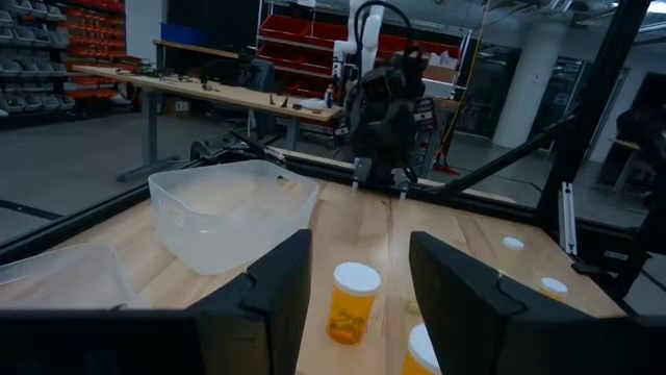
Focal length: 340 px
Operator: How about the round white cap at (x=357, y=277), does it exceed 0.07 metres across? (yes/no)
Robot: No.
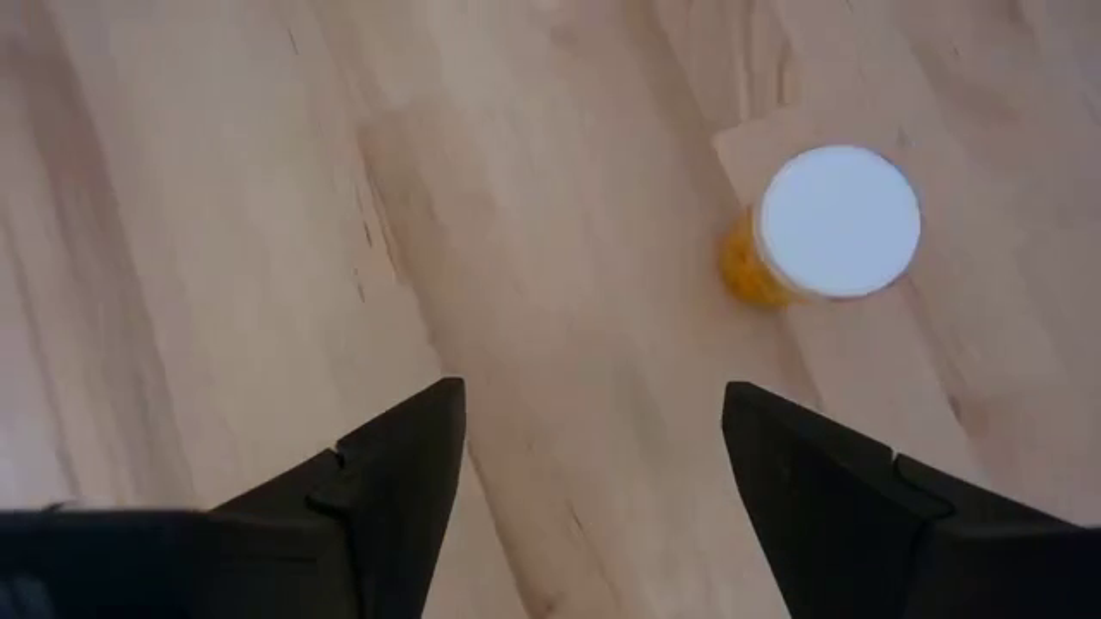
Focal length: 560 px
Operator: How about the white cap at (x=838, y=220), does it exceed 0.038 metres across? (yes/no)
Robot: Yes.
